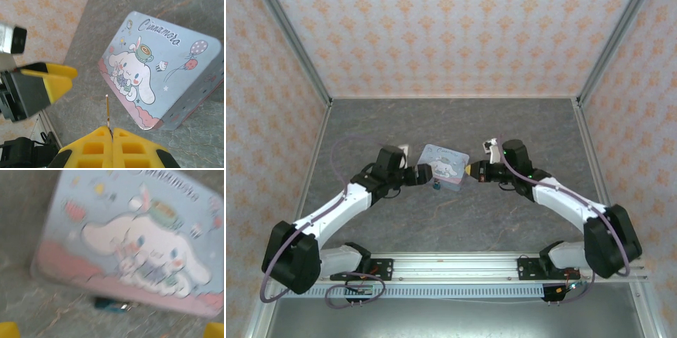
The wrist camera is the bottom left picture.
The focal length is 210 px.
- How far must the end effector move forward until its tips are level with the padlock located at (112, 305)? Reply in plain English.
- About 9.4 centimeters along the axis.
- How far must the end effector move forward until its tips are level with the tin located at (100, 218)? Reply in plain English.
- About 7.8 centimeters along the axis.
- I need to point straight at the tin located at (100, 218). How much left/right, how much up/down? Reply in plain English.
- Move the gripper 0.8 centimeters left and 3.1 centimeters up.
